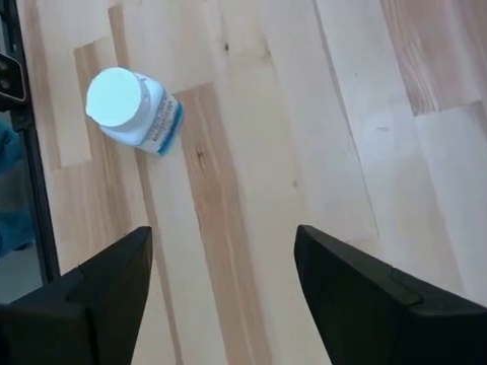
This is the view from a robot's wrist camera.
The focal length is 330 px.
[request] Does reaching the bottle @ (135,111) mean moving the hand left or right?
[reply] left
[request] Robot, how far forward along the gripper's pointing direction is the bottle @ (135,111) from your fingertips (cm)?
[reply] 11.5
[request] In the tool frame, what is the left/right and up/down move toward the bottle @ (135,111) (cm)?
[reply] 4.9 to the left, then 2.7 up
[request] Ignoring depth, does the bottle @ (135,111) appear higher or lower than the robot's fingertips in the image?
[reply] higher
